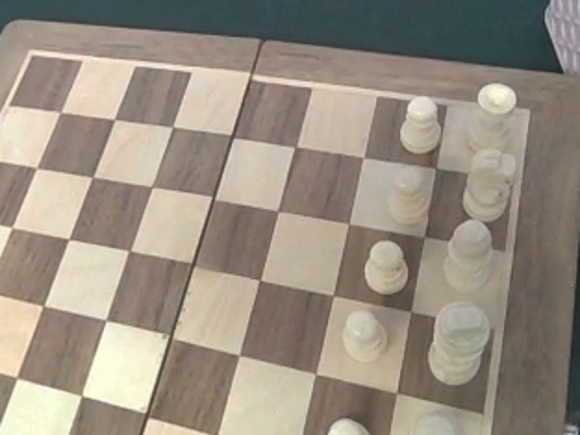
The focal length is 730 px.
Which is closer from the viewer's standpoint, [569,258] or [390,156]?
[569,258]

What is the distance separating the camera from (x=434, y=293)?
0.282m

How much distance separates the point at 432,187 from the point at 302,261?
2.38 inches

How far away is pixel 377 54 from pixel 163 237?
12.6 centimetres

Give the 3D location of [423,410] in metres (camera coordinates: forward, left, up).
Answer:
(0.267, -0.046, -0.067)

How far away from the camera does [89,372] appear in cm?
28.6

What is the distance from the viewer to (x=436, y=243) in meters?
0.290

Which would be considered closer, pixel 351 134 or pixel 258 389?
pixel 258 389

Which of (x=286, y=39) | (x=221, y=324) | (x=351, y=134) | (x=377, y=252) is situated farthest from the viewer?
(x=286, y=39)

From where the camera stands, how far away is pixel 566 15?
0.324m

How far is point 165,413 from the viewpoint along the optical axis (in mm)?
276

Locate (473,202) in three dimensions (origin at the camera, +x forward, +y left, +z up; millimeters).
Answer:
(285, -69, 6)

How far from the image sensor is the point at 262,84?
0.329 m

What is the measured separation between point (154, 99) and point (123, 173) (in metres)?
0.040

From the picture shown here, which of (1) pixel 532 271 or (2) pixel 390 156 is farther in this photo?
(2) pixel 390 156

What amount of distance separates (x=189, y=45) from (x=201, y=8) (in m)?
0.049

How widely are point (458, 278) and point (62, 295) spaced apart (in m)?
0.160

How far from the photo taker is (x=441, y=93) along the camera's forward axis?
315 mm

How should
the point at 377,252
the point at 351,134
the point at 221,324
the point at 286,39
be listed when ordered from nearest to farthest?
the point at 377,252 < the point at 221,324 < the point at 351,134 < the point at 286,39

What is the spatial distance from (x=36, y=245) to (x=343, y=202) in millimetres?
135

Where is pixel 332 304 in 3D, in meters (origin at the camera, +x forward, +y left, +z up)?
(0.285, -0.016, -0.033)

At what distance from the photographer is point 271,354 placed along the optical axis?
28.1cm

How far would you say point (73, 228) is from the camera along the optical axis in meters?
0.313
